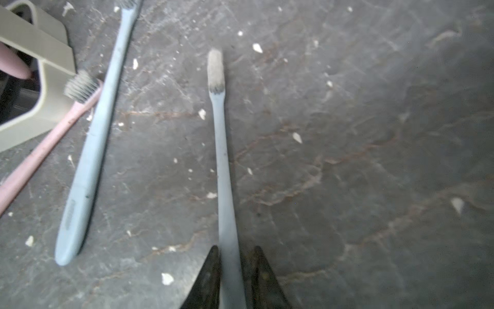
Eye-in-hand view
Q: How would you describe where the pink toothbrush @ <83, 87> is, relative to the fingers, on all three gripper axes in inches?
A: left 4 inches, up 3 inches and forward 2 inches
